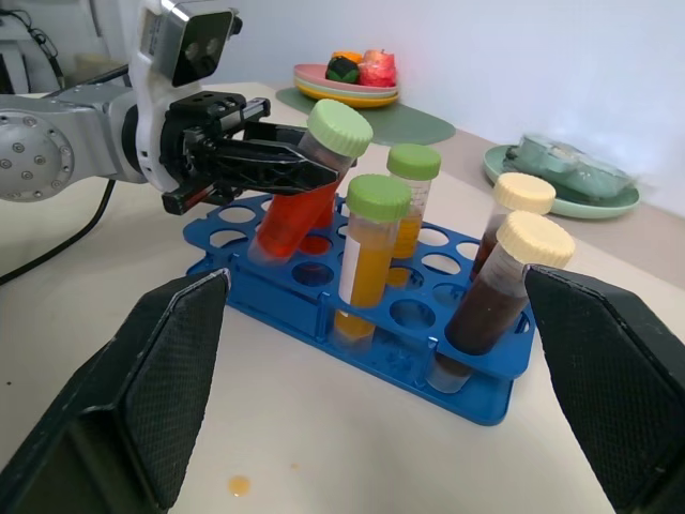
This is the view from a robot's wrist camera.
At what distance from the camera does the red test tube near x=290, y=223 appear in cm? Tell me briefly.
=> Approximately 26.9 cm.
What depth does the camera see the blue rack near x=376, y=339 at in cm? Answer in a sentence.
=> The camera is 28.2 cm from the blue rack near x=376, y=339.
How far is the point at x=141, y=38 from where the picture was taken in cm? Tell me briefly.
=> Approximately 20.9 cm.
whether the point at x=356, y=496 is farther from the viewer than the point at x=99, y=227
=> no
